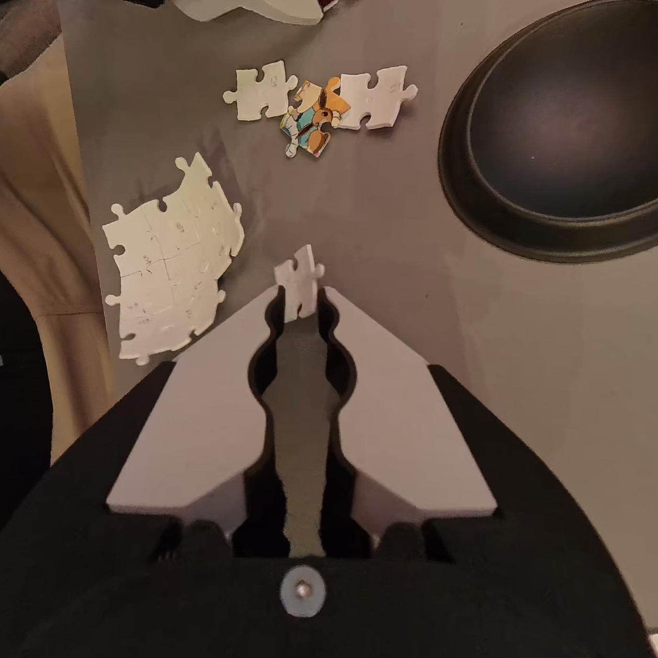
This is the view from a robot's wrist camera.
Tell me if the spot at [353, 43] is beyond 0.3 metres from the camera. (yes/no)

no

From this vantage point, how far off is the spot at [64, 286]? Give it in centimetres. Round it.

27 centimetres

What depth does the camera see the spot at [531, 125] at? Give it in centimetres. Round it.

13 centimetres

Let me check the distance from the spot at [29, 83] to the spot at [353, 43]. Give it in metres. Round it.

0.29 metres

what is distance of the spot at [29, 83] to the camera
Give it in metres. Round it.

0.29 metres

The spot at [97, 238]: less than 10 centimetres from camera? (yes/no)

no

